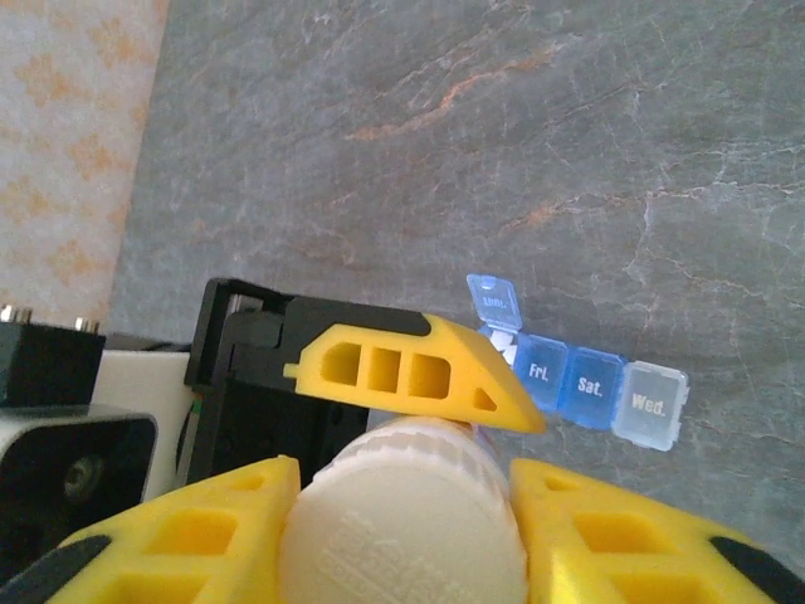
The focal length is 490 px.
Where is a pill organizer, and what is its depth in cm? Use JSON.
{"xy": [579, 378], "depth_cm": 26.1}
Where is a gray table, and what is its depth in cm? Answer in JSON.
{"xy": [654, 139], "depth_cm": 26.7}
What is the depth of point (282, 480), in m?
0.080
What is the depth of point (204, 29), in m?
0.543
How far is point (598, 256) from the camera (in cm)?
28.1
